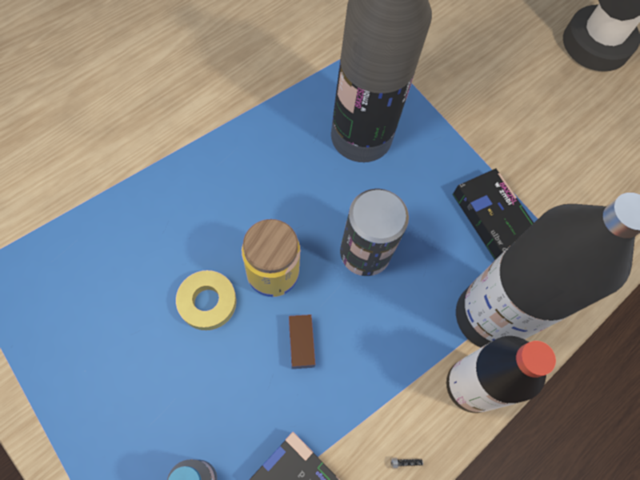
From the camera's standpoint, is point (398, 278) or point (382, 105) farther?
point (398, 278)

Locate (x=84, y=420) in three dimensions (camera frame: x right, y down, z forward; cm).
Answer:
(-26.5, 20.3, 61.9)

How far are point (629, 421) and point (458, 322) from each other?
901mm

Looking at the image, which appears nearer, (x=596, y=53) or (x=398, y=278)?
(x=398, y=278)

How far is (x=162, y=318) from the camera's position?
666 mm

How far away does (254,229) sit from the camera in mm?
606

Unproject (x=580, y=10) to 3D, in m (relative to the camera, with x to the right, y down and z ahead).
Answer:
(0.400, -0.352, 0.844)

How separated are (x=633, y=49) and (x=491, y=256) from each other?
0.40m

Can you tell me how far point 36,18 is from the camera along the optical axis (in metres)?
0.83

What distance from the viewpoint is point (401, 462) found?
611 millimetres

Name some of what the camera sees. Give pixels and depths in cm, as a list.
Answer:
- bottle (500,374): 51.4 cm

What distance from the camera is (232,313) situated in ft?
2.19

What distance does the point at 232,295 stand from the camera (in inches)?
26.07

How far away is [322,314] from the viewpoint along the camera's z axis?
67.9cm

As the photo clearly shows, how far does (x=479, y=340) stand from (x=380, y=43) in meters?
0.36

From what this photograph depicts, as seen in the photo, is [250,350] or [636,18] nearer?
[250,350]

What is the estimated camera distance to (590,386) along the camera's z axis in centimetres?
132.9

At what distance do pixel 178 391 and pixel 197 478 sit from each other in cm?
13.2
